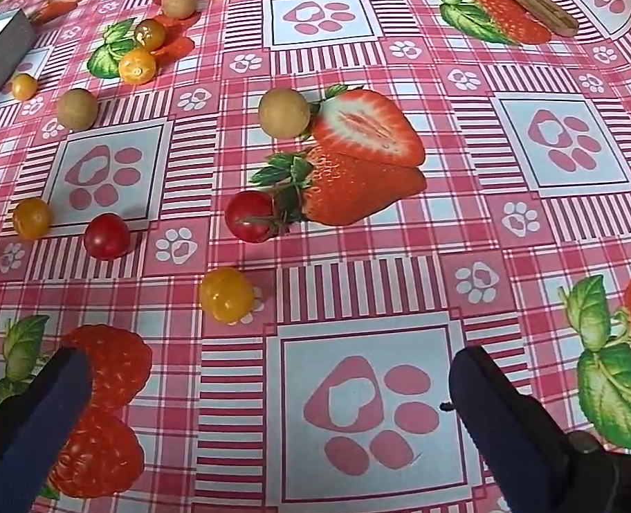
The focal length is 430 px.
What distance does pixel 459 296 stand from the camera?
0.544 feet

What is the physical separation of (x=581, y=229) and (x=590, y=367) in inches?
2.62

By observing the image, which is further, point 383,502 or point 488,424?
point 383,502

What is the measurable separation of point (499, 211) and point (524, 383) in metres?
0.078

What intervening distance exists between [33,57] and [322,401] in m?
0.345

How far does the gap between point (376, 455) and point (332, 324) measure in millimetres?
53

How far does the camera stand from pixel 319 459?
0.457 ft

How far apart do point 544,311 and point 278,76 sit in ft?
0.614

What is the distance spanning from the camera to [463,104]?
8.42 inches

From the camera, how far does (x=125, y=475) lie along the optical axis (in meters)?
0.135

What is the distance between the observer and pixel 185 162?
204 mm

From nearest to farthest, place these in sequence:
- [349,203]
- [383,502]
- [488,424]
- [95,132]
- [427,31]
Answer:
[488,424]
[383,502]
[349,203]
[95,132]
[427,31]

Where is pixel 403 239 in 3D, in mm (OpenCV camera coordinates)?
(37, -7, 178)

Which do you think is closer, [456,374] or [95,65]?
[456,374]

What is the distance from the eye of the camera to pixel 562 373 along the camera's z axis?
14.8 cm

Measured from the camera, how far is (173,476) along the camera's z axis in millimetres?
136

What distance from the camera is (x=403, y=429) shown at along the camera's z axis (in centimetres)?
14.3

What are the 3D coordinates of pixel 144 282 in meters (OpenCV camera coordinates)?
(-0.074, 0.012, 0.175)

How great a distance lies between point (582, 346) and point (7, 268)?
0.277 metres

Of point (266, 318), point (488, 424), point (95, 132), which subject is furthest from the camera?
point (95, 132)

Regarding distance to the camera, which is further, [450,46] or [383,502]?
[450,46]

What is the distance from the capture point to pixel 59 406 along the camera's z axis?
8.0 centimetres

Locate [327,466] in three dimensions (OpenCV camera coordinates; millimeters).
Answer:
(6, 74, 138)
